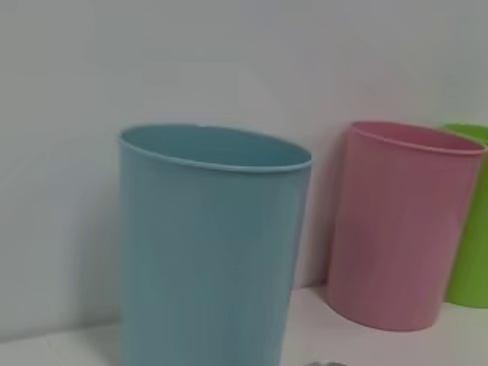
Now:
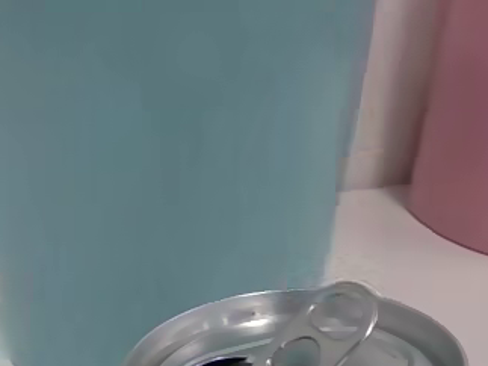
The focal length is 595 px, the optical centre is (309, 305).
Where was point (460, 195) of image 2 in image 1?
[355, 294]
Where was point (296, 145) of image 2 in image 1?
[275, 293]
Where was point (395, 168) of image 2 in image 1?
[318, 276]
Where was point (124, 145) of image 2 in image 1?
[212, 299]
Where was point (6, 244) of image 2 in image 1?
[151, 338]
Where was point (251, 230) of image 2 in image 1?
[257, 327]
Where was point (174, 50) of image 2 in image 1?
[233, 266]
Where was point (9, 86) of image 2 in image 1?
[168, 279]
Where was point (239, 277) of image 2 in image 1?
[252, 347]
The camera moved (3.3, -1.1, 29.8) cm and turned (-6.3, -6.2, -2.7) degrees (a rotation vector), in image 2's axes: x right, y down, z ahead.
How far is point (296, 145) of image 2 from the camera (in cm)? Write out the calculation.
Same point in image 1: (275, 293)
Lens distortion: small
Without the rotation = (275, 293) rotated by (6.3, 6.2, 2.7) degrees = (342, 227)
Disparity in y = 227 - 145 = 82 px
Pixels from centre = 227 - 305 = -78 px
Depth = (focal length * move down - pixels from centre * move ahead) / disparity = (595 * (-1.1) - (-78) * 29.8) / 82 = (-654.5 - (-2324.4)) / 82 = 1669.9 / 82 = 20.4 cm
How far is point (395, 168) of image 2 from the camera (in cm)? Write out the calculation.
Same point in image 1: (318, 276)
Lens distortion: small
Without the rotation = (318, 276) rotated by (6.3, 6.2, 2.7) degrees = (386, 211)
Disparity in y = 211 - 168 = 43 px
Pixels from centre = 211 - 305 = -94 px
Depth = (focal length * move down - pixels from centre * move ahead) / disparity = (595 * (-1.1) - (-94) * 29.8) / 43 = (-654.5 - (-2801.2)) / 43 = 2146.7 / 43 = 49.9 cm
